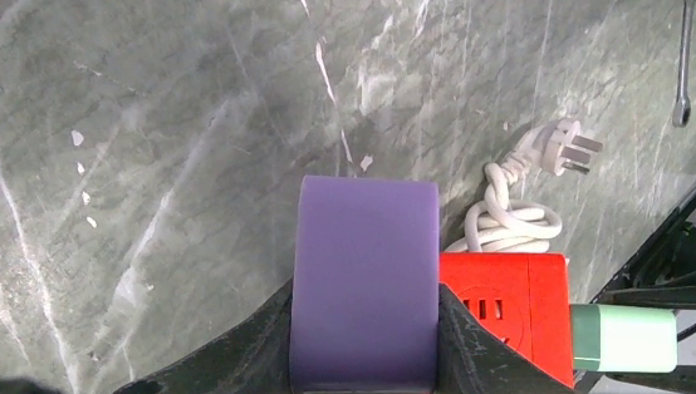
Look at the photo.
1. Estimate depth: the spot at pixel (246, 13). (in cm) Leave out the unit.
21.5
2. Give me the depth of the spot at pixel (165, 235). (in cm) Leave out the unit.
21.7
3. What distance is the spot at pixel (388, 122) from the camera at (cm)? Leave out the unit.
27.3
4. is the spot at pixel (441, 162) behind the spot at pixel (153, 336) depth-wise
Yes
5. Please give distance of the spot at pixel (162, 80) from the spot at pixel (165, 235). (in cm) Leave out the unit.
5.9
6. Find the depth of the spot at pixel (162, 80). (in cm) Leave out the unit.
20.2
